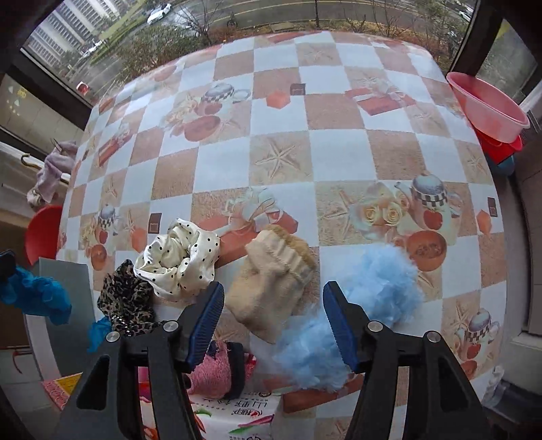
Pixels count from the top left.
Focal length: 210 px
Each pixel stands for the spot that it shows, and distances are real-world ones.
Operator: What's the length of the vector from the spot at pixel [262, 118] to the spot at pixel [395, 256]?
Robot: About 0.205 m
Operator: Give me the direct distance from the spot at pixel [196, 100] to the spot at pixel [399, 236].
Robot: About 0.316 m
Operator: What distance separates the spot at pixel [262, 118] from the camera?
Robot: About 0.223 m
Operator: What's the camera depth reading for the spot at pixel [207, 255]?
Robot: About 0.167 m
